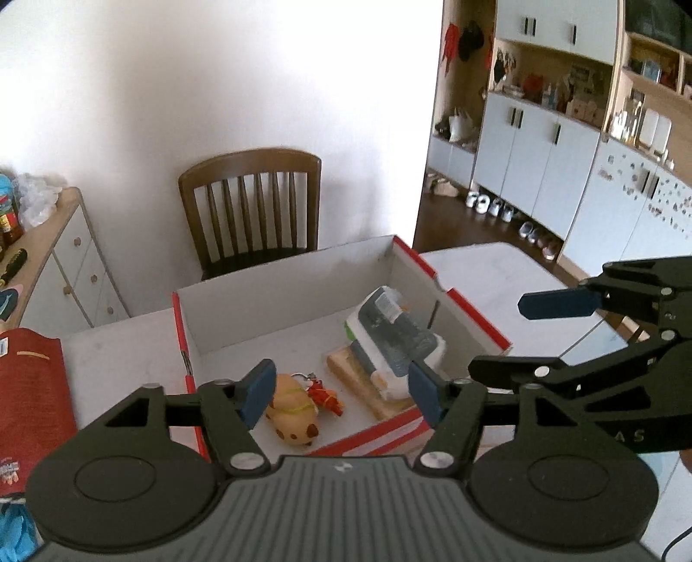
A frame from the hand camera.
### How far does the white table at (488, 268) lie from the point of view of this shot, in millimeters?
About 542 millimeters

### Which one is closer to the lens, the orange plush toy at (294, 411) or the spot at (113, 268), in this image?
The orange plush toy at (294, 411)

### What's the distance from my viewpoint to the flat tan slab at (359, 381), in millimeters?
About 336 millimeters

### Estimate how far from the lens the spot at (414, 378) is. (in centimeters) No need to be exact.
About 13 centimeters

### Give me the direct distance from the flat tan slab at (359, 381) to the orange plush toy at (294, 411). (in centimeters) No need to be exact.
About 8 centimeters

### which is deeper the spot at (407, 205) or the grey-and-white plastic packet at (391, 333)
The spot at (407, 205)

